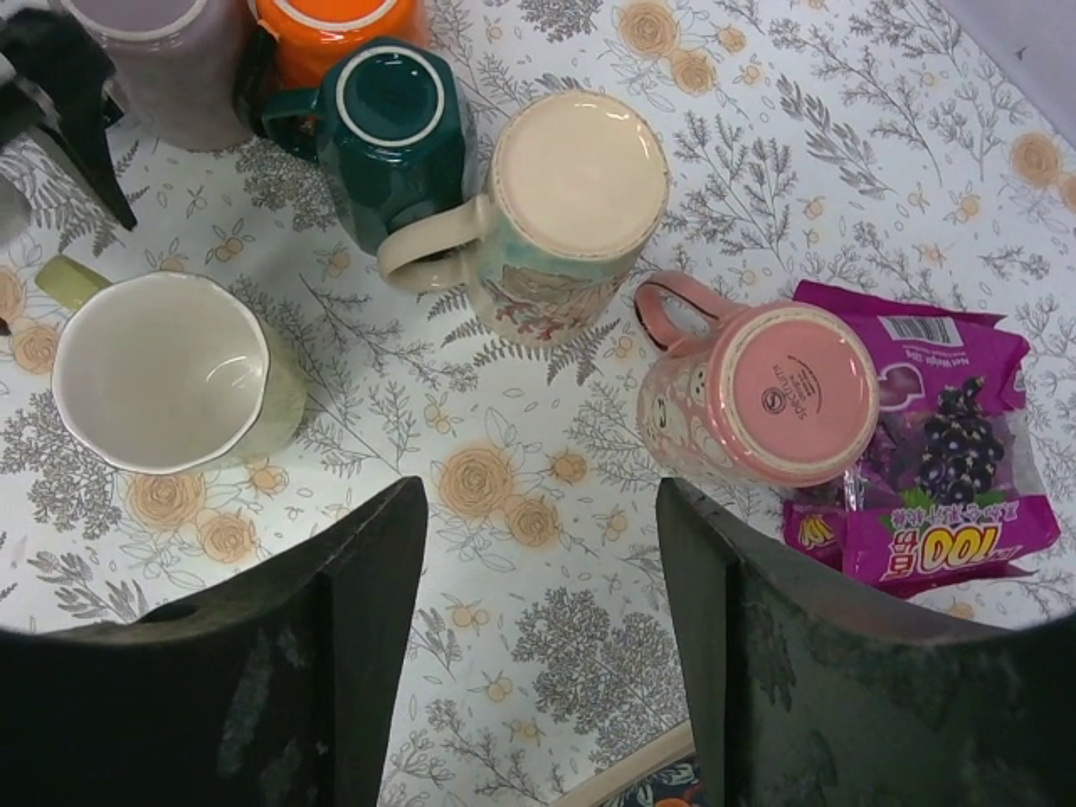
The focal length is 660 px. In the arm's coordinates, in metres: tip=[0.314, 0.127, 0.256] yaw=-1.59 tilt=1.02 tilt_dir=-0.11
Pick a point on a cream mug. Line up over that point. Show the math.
Cream mug: pixel (174, 382)
Going straight down, the gripper lands at: (484, 502)
Gap right in the picture ~ -0.155 m
Gap up in the picture ~ 0.059 m
Picture right, in the arm's axes = (cos(yaw), sin(yaw)) = (cos(-1.59), sin(-1.59)) = (-0.019, -1.000)
Picture up, in the arm's axes = (-sin(yaw), cos(yaw)) = (1.000, -0.019)
Move = gap right * picture right + gap up * picture up = -0.155 * (-0.019, -1.000) + 0.059 * (1.000, -0.019) = (0.062, 0.154) m
New position = tip + move = (0.314, 0.127) + (0.062, 0.154) = (0.376, 0.281) m
Distance to move = sqrt(0.062**2 + 0.154**2) = 0.166 m
Already lined up (within 0.02 m)? 0.166 >= 0.02, so no
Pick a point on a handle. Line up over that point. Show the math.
Handle: pixel (454, 227)
Going straight down, the gripper lands at: (484, 502)
Gap right in the picture ~ -0.019 m
Gap up in the picture ~ 0.127 m
Picture right, in the arm's axes = (cos(yaw), sin(yaw)) = (cos(-1.59), sin(-1.59)) = (-0.019, -1.000)
Picture up, in the arm's axes = (-sin(yaw), cos(yaw)) = (1.000, -0.019)
Move = gap right * picture right + gap up * picture up = -0.019 * (-0.019, -1.000) + 0.127 * (1.000, -0.019) = (0.127, 0.017) m
New position = tip + move = (0.314, 0.127) + (0.127, 0.017) = (0.441, 0.144) m
Distance to move = sqrt(0.127**2 + 0.017**2) = 0.128 m
Already lined up (within 0.02 m)? 0.128 >= 0.02, so no
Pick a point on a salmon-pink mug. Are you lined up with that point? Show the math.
Salmon-pink mug: pixel (764, 399)
Going straight down, the gripper lands at: (484, 502)
Gap right in the picture ~ 0.120 m
Gap up in the picture ~ 0.045 m
Picture right, in the arm's axes = (cos(yaw), sin(yaw)) = (cos(-1.59), sin(-1.59)) = (-0.019, -1.000)
Picture up, in the arm's axes = (-sin(yaw), cos(yaw)) = (1.000, -0.019)
Move = gap right * picture right + gap up * picture up = 0.120 * (-0.019, -1.000) + 0.045 * (1.000, -0.019) = (0.043, -0.121) m
New position = tip + move = (0.314, 0.127) + (0.043, -0.121) = (0.357, 0.006) m
Distance to move = sqrt(0.043**2 + (-0.121)**2) = 0.128 m
Lined up (within 0.02 m)? 0.128 >= 0.02, so no
